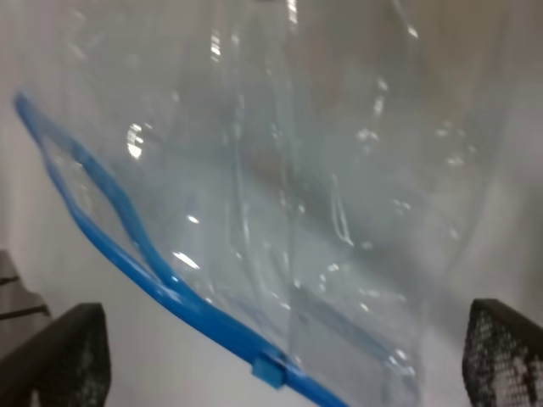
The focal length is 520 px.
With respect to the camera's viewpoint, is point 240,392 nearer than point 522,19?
No

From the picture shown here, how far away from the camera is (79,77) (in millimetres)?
308

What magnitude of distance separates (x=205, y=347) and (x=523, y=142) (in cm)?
15.7

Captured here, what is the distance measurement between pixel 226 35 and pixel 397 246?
109 mm

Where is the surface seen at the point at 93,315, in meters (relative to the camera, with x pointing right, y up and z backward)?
(-0.040, -0.025, -0.115)

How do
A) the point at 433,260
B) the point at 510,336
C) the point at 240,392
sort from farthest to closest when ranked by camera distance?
the point at 240,392 → the point at 433,260 → the point at 510,336

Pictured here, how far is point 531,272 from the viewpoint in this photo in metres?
0.127

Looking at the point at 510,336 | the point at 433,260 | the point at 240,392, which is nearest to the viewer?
the point at 510,336

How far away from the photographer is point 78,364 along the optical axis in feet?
0.350

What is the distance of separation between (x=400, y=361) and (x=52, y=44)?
29.3 centimetres

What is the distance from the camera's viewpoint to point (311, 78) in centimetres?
17.4

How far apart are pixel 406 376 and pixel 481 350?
4.1 cm

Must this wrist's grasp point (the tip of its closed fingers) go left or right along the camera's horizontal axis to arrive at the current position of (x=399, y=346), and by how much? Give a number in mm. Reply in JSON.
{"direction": "right", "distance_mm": 35}

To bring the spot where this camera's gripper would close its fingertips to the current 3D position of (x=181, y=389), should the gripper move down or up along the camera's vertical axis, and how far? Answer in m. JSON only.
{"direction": "down", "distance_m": 0.057}

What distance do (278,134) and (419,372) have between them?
9.2cm

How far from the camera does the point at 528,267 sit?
0.127 meters

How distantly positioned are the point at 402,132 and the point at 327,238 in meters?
0.044

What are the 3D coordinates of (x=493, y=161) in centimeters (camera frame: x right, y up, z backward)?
(5.5, 1.1, -13.1)

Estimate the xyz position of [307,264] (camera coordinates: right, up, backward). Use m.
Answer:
(0.012, -0.021, -0.180)

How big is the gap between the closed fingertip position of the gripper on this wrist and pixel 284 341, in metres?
0.074

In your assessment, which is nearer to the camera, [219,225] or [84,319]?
[84,319]

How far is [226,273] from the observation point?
21.3 cm

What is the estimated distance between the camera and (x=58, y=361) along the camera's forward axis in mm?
99

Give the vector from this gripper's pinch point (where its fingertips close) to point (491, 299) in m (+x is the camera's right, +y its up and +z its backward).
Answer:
(0.045, 0.009, 0.007)

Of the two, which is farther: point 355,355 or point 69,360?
point 355,355

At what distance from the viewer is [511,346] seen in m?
0.103

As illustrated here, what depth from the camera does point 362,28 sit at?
0.157 m
